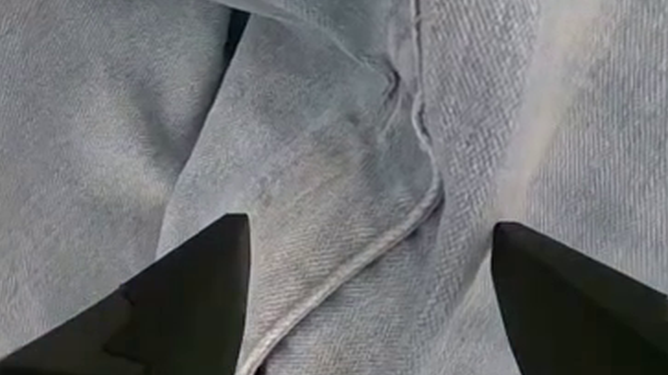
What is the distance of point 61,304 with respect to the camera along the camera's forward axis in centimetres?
15.7

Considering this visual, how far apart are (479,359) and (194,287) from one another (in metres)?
0.074

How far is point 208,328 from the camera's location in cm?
7.9

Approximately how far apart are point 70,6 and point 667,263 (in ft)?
0.465

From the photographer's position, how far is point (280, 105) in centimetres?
14.7

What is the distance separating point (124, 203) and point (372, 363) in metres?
0.084

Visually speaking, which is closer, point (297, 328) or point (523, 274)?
point (523, 274)

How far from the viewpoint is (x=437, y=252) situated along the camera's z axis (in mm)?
109

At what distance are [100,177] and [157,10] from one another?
0.047 m

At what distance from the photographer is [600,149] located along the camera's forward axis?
11.4cm

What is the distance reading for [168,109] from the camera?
6.31 inches

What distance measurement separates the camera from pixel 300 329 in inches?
4.69

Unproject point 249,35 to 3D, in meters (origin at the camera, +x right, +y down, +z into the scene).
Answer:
(-0.023, -0.041, 0.157)

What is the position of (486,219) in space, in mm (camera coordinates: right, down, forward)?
(27, 6, 106)

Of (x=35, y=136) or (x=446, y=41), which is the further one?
(x=35, y=136)

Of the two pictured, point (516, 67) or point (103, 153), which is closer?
point (516, 67)

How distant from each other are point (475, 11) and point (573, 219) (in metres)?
0.049

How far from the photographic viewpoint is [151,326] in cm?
6.6

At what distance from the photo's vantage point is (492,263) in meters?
0.109

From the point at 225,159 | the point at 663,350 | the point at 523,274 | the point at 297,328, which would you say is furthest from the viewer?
the point at 225,159

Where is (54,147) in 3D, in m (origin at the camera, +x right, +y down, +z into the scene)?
(-0.071, -0.010, 0.148)

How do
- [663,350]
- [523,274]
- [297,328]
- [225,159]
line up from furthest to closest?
[225,159], [297,328], [523,274], [663,350]

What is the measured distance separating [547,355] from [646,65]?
0.056 meters
